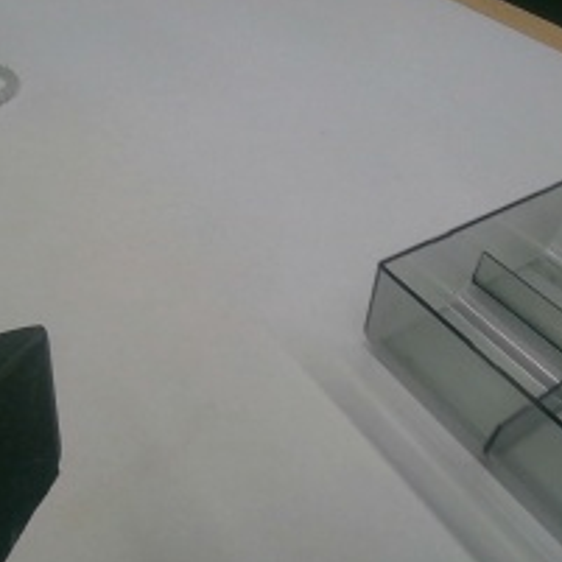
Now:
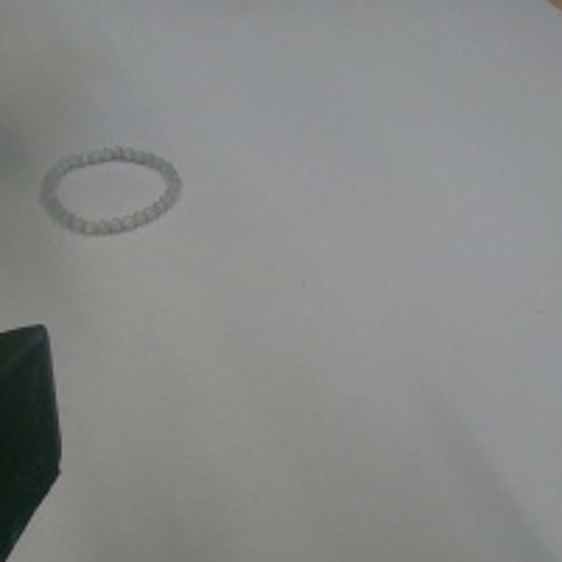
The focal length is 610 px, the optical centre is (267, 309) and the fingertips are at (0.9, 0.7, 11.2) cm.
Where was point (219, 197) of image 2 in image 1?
[55, 87]
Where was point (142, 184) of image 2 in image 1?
out of view
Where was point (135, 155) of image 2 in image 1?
out of view
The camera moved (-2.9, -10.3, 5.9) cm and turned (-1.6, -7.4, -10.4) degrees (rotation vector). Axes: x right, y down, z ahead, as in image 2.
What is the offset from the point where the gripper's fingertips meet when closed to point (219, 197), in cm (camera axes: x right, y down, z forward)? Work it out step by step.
Same point in image 1: (55, 87)
Lens distortion: small
With the camera's turn undone = (55, 87) rotated by (1.6, 7.4, 10.4) degrees = (181, 48)
Parallax in y = 48 - 197 = -149 px
Pixels from centre = 48 - 309 = -261 px
Depth = (focal length × move down - pixels from centre × move ahead) / parallax = (610 × (-10.3) - (-261) × 5.9) / (-149) = (-6283 - (-1539.9)) / (-149) = -4743.1 / (-149) = 31.8 cm
Right of the camera = (x - centre x) × depth / focal length = (219 - 267) × 31.8 / 610 = -2.5 cm
Down from the camera = (y - centre y) × depth / focal length = (197 - 309) × 31.8 / 610 = -5.8 cm
From the fingertips = (right, down, depth) - fingertips = (-2.5, -5.8, 31.8) - (0.9, 0.7, 11.2) = (-3.4, -6.5, 20.6) cm
Between the fingers? no
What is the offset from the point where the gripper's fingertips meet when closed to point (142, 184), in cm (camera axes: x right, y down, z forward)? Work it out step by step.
Same point in image 1: out of view, so can't triangulate
Estimated depth ≈ 30.9 cm
Right of the camera = (x - centre x) × depth / focal length = (142 - 267) × 30.9 / 610 = -6.3 cm
Down from the camera = (y - centre y) × depth / focal length = (184 - 309) × 30.9 / 610 = -6.3 cm
From the fingertips = (right, down, depth) - fingertips = (-6.3, -6.3, 30.9) - (0.9, 0.7, 11.2) = (-7.2, -7.0, 19.7) cm
Between the fingers? no
